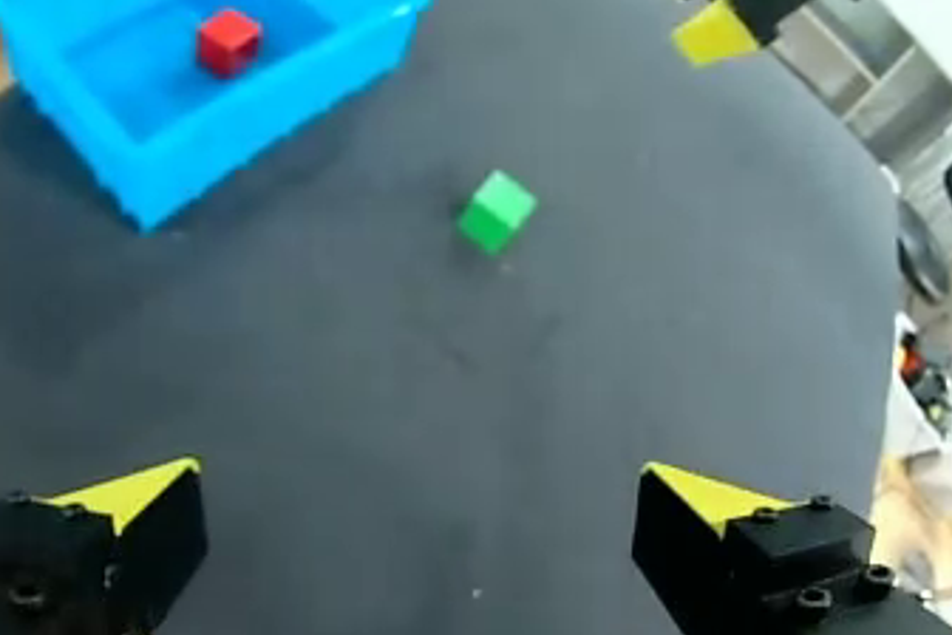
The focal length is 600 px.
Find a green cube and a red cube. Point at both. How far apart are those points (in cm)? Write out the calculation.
Green cube: pixel (497, 211), depth ≈ 34.0 cm
Red cube: pixel (228, 38), depth ≈ 34.1 cm
Offset in the image plane ≈ 19.6 cm
Depth offset = 34.1 - 34.0 = 0.1 cm
Straight-line distance = √(offset in the image plane² + depth offset²) = √(19.6² + 0.1²) = 19.6 cm
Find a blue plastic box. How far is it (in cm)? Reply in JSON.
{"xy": [100, 24], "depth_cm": 33.9}
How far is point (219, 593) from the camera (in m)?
0.217
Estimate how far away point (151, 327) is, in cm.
26.8
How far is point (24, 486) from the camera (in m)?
0.210
